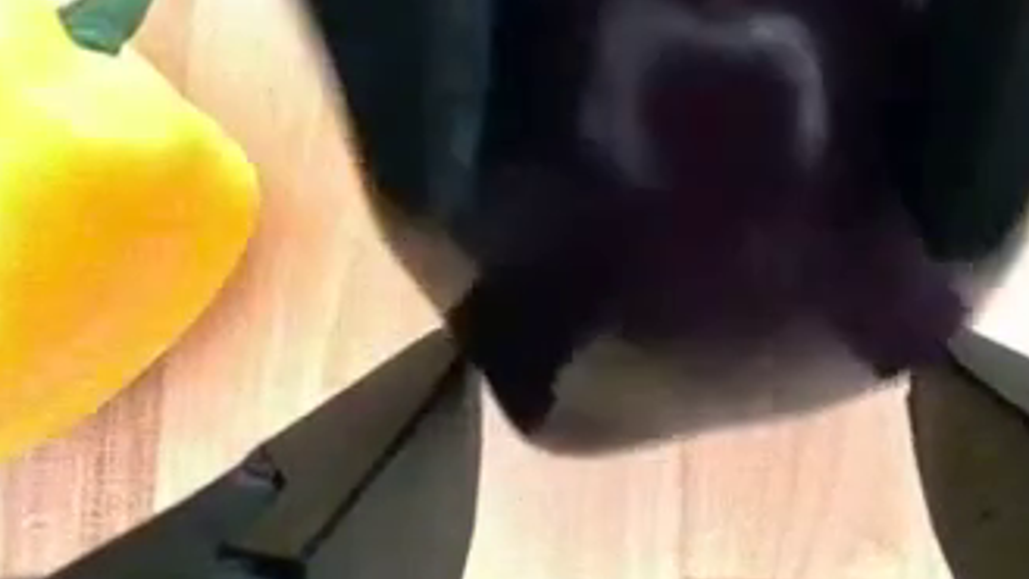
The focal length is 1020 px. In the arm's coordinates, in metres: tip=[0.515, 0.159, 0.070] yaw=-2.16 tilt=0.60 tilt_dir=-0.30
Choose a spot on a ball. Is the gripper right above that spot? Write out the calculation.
Ball: at (686, 107)
Going straight down, the gripper lands at: (713, 371)
Offset right in the image ≈ 0.002 m
Offset up in the image ≈ 0.018 m
Image right, in the arm's axes = (cos(yaw), sin(yaw)) = (cos(-2.16), sin(-2.16)) = (-0.556, -0.831)
Image up, in the arm's axes = (-sin(yaw), cos(yaw)) = (0.831, -0.556)
Move = offset right × image right + offset up × image up = 0.002 × (-0.556, -0.831) + 0.018 × (0.831, -0.556) = (0.014, -0.012) m
New position = tip + move = (0.515, 0.159) + (0.014, -0.012) = (0.529, 0.147) m
Length of the move = √(0.014² + (-0.012)²) = 0.018 m
Lined up (within 0.02 m)? 0.018 < 0.02, so yes
